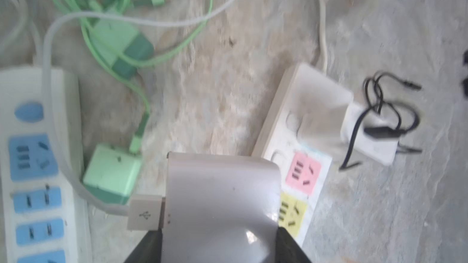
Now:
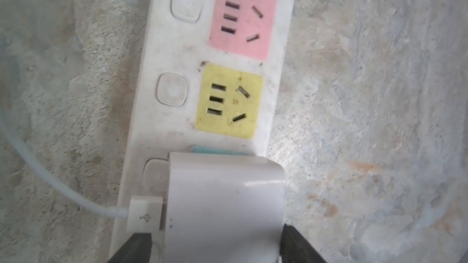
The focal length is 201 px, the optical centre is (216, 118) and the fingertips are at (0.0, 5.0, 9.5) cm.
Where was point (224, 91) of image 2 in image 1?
[287, 208]
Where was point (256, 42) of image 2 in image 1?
[307, 186]
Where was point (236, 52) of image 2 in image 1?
[296, 189]
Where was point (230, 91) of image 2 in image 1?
[290, 208]
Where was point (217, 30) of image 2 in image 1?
[290, 175]
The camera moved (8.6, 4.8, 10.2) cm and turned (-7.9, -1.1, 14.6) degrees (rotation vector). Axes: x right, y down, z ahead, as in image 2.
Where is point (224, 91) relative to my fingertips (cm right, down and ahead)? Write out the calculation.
Same point in image 1: (287, 208)
Lens distortion: small
With the camera's turn undone = (287, 208) rotated by (7.9, 1.1, -14.6) degrees = (304, 157)
Parallax in x = 304 - 224 = 80 px
Pixels from centre = 304 - 216 = 88 px
Depth = (focal length * move right - pixels from centre * move ahead) / parallax = (201 * 8.6 - 88 * 10.2) / 80 = (1728.6 - 897.6) / 80 = 831 / 80 = 10.4 cm
Right of the camera = (x - centre x) * depth / focal length = (224 - 216) * 10.4 / 201 = 0.4 cm
Down from the camera = (y - centre y) * depth / focal length = (91 - 118) * 10.4 / 201 = -1.4 cm
From the fingertips = (right, down, depth) - fingertips = (0.4, -1.4, 10.4) - (0.0, 5.0, 9.5) = (0.4, -6.4, 0.9) cm
Would the fingertips close on that exact spot? no
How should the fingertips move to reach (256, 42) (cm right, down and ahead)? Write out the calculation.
Same point in image 1: (307, 186)
Lens distortion: small, but non-square pixels can throw off triangulation
Estimated depth ≈ 10.9 cm
Right of the camera ≈ 2.2 cm
Down from the camera ≈ -3.8 cm
From the fingertips = (right, down, depth) - fingertips = (2.2, -3.8, 10.9) - (0.0, 5.0, 9.5) = (2.2, -8.8, 1.4) cm
Would the fingertips close on that exact spot? no
